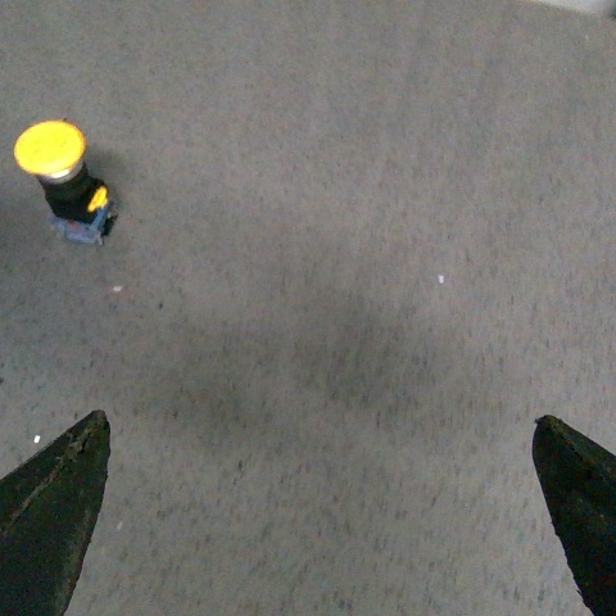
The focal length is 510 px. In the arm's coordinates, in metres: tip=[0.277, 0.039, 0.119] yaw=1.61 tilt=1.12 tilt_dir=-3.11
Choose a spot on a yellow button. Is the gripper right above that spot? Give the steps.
Yellow button: pixel (50, 148)
Spot straight below the gripper: (282, 564)
Offset right in the image ≈ -0.132 m
Offset up in the image ≈ 0.191 m
Image right, in the arm's axes = (cos(yaw), sin(yaw)) = (cos(1.61), sin(1.61)) = (-0.039, 0.999)
Image up, in the arm's axes = (-sin(yaw), cos(yaw)) = (-0.999, -0.039)
Move = offset right * image right + offset up * image up = -0.132 * (-0.039, 0.999) + 0.191 * (-0.999, -0.039) = (-0.186, -0.139) m
Goal = tip + move = (0.277, 0.039) + (-0.186, -0.139) = (0.091, -0.100) m
Length of the move = sqrt((-0.186)^2 + (-0.139)^2) = 0.232 m
Lined up (within 0.02 m)? 0.232 >= 0.02, so no
